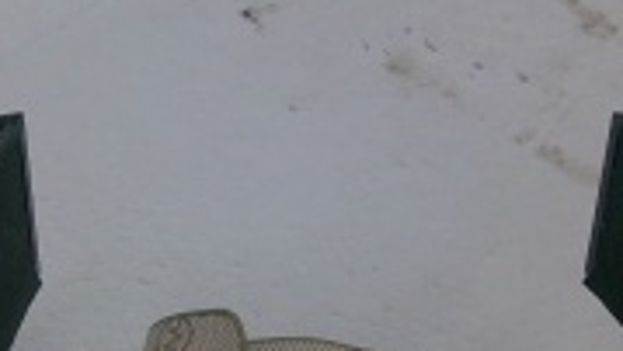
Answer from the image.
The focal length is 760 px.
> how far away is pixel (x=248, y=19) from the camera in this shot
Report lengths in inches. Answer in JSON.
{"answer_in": 9.6}
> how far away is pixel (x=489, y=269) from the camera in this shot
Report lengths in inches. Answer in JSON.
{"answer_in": 7.5}
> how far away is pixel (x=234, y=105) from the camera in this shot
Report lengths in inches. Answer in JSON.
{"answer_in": 8.5}
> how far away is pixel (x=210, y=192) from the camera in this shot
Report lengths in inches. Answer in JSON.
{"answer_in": 7.7}
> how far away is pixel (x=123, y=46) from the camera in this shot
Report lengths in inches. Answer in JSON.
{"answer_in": 8.9}
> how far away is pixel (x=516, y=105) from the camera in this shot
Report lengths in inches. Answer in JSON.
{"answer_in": 9.1}
